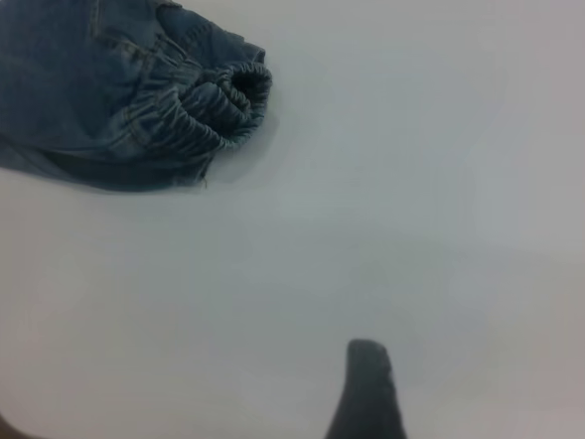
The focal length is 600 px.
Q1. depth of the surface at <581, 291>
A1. about 46.1 cm

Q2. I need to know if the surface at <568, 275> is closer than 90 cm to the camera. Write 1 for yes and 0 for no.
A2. 1

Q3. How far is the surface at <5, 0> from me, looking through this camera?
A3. about 54.7 cm

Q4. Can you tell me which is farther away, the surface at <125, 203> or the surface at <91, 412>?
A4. the surface at <125, 203>

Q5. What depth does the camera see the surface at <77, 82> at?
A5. about 47.9 cm

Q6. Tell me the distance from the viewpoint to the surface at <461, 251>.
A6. about 47.7 cm

